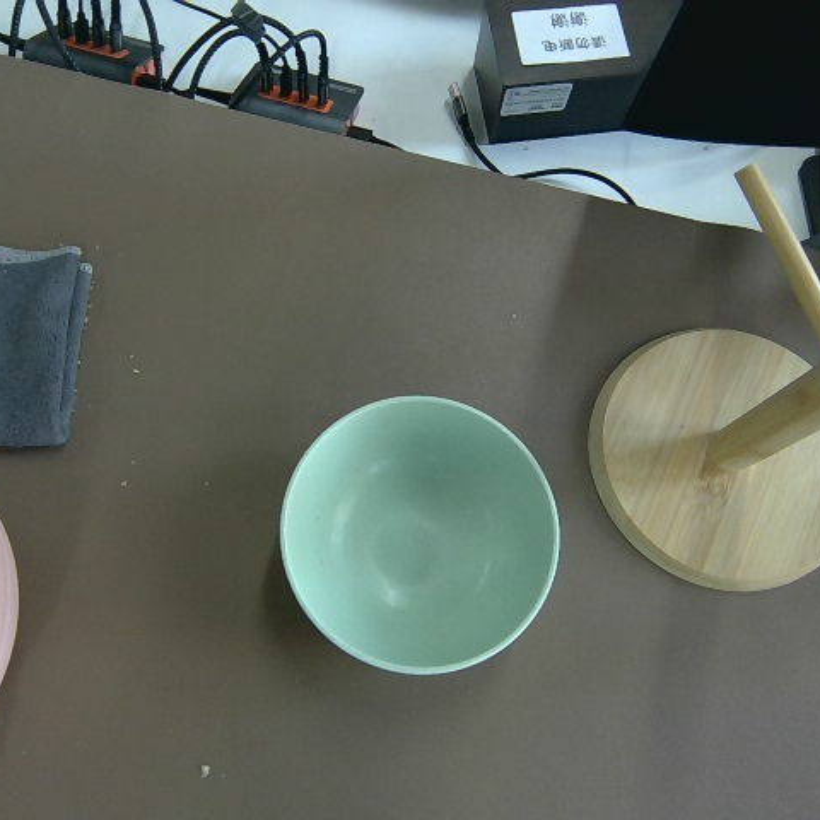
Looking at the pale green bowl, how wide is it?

13.3cm.

